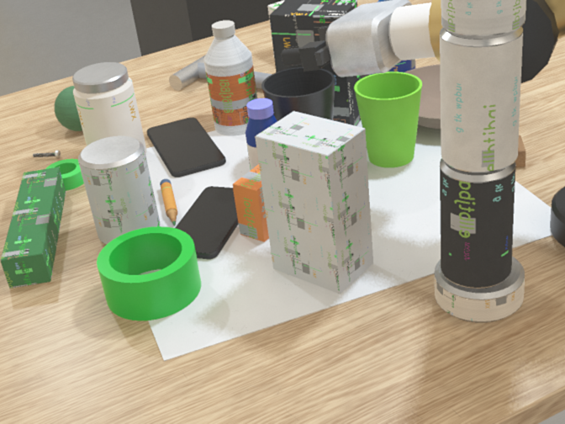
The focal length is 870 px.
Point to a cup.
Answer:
[389, 116]

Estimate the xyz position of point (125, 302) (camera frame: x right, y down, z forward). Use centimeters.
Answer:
(-15.7, 9.1, 86.6)

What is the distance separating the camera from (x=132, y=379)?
80.3 centimetres

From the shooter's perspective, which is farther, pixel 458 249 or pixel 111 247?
pixel 111 247

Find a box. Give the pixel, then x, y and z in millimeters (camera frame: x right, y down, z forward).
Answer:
(316,199), at (33, -12, 831)

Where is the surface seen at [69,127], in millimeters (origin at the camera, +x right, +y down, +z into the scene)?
(-309, -123, 1255)

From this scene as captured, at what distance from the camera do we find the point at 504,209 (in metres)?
0.76

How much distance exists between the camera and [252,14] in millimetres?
2593

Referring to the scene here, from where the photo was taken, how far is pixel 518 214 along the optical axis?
0.97 meters

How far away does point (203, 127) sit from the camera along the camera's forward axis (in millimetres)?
1227

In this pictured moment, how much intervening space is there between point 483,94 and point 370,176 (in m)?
0.38

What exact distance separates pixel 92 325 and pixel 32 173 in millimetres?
298

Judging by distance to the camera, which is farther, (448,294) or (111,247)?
(111,247)

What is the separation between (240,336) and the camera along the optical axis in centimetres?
83.8

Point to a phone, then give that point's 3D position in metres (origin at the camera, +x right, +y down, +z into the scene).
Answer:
[185,147], at (-0.132, -0.087, 1.176)

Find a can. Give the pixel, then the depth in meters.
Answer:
(480,101), 0.703 meters

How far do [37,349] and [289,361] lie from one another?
255mm

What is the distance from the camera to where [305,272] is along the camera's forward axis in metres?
0.89

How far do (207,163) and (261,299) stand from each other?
0.30 meters

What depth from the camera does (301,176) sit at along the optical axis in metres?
0.83
